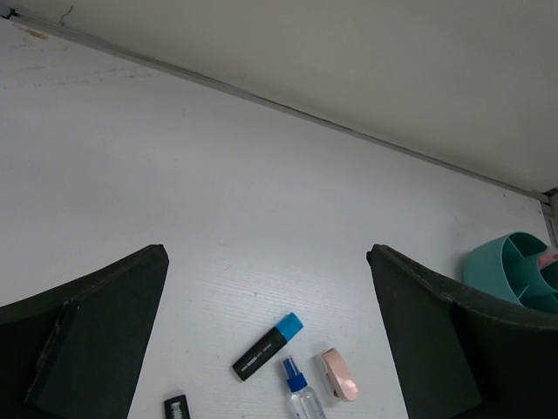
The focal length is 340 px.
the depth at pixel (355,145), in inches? Around 25.6 in.
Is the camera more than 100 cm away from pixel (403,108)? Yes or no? No
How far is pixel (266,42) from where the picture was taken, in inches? Roughly 20.8 in from the viewpoint.
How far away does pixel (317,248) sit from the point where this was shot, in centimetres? About 53.3 cm from the camera.
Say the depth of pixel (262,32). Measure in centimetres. 51.6 cm.
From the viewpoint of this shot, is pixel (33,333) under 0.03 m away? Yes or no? No
